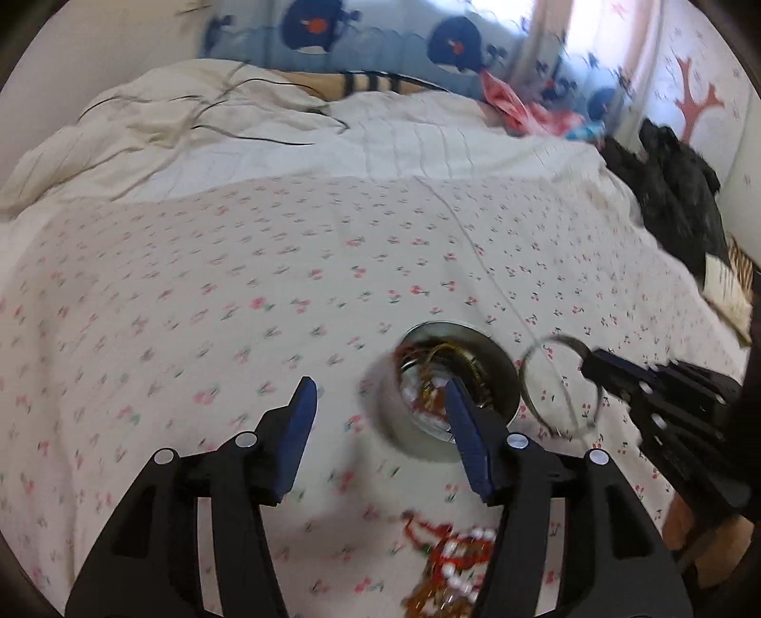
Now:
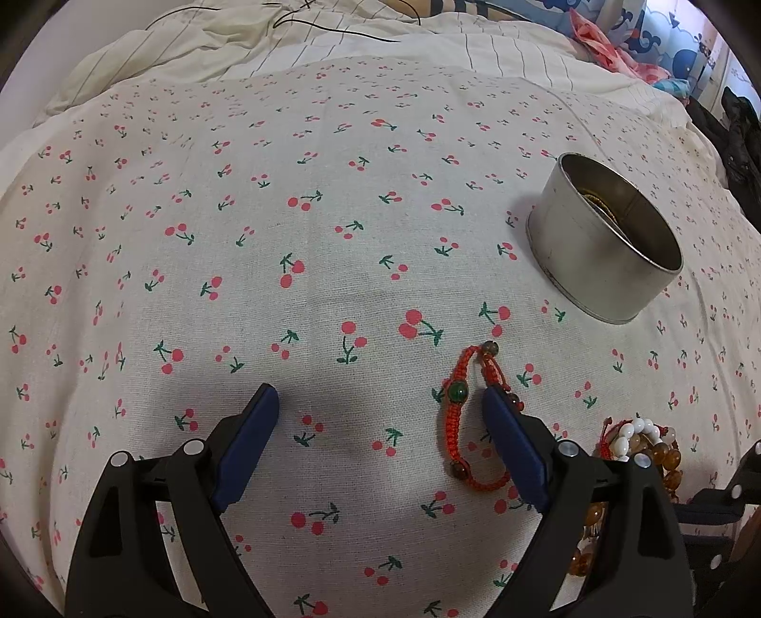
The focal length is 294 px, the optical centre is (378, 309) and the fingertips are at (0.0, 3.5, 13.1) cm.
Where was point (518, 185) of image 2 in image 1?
[378, 346]
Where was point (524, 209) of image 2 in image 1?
[379, 373]
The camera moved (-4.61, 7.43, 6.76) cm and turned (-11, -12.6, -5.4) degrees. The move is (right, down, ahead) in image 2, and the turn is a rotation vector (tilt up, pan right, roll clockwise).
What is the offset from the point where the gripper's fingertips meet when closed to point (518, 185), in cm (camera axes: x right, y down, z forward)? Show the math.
Same point in image 1: (378, 346)
Lens distortion: too large to triangulate
Estimated depth: about 17.9 cm
Right of the camera: about 10.0 cm
Down from the camera: about -8.9 cm
From the fingertips = (right, down, depth) - fingertips = (10.0, -8.9, 17.9) - (0.0, 3.5, 13.1) = (10.0, -12.4, 4.8) cm
Between the fingers? no
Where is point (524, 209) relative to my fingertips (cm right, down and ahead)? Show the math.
Same point in image 1: (379, 373)
Lens distortion: too large to triangulate
Estimated depth: about 16.7 cm
Right of the camera: about 9.6 cm
Down from the camera: about -6.6 cm
From the fingertips = (right, down, depth) - fingertips = (9.6, -6.6, 16.7) - (0.0, 3.5, 13.1) = (9.6, -10.1, 3.6) cm
Between the fingers? no
